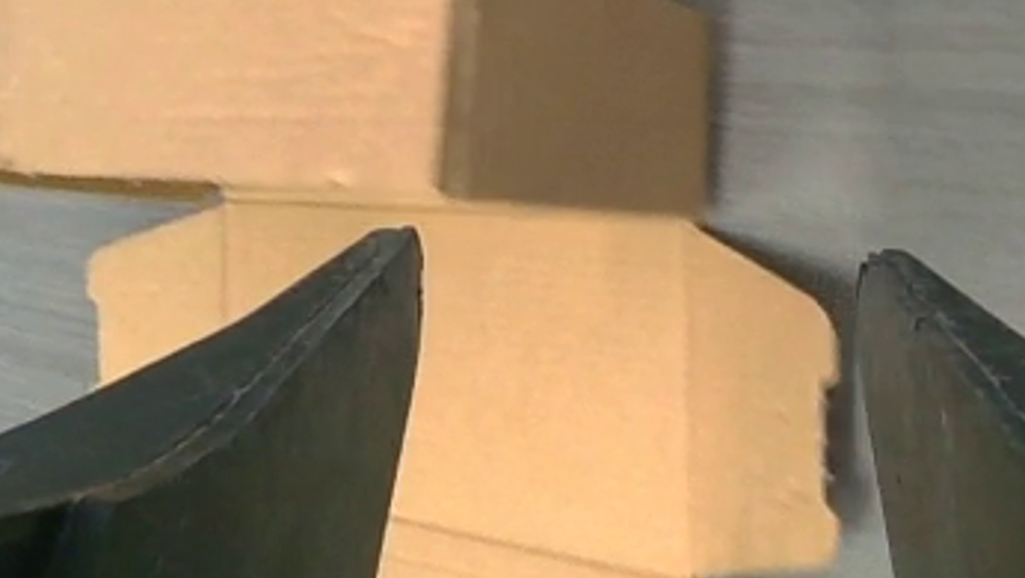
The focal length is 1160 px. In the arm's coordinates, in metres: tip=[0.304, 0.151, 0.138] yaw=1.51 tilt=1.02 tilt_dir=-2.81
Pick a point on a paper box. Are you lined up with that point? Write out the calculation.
Paper box: at (445, 81)
Going straight down, the gripper lands at: (939, 224)
Error right in the image ≈ -0.057 m
Error up in the image ≈ 0.028 m
Image right, in the arm's axes = (cos(yaw), sin(yaw)) = (cos(1.51), sin(1.51)) = (0.061, 0.998)
Image up, in the arm's axes = (-sin(yaw), cos(yaw)) = (-0.998, 0.061)
Move = error right * image right + error up * image up = -0.057 * (0.061, 0.998) + 0.028 * (-0.998, 0.061) = (-0.031, -0.055) m
Goal = tip + move = (0.304, 0.151) + (-0.031, -0.055) = (0.273, 0.096) m
Distance to move = sqrt((-0.031)^2 + (-0.055)^2) = 0.063 m
Lined up (within 0.02 m)? 0.063 >= 0.02, so no
